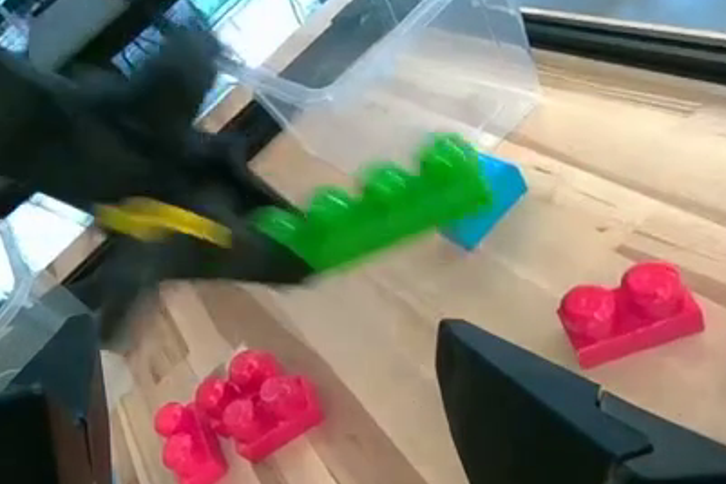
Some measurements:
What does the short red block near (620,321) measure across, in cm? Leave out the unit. 3.5
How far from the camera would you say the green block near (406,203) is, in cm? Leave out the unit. 28.3
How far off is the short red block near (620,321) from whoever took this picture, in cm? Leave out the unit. 30.7
